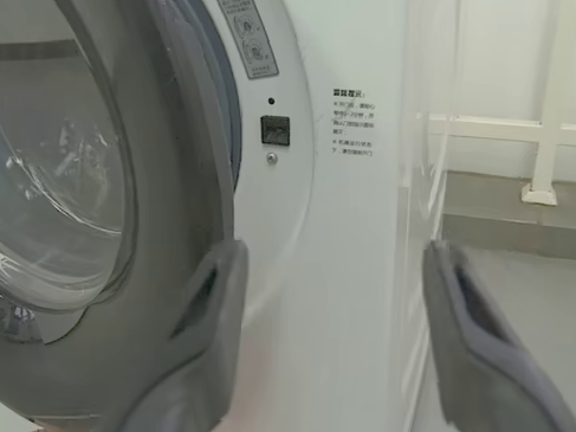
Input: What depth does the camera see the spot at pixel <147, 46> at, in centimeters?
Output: 27.4cm
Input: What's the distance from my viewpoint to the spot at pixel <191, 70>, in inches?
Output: 11.1in
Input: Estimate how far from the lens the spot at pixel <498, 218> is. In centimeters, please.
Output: 116.6cm
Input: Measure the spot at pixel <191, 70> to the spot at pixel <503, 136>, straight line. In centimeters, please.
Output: 104.0cm
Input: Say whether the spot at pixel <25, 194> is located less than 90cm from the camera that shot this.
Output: yes
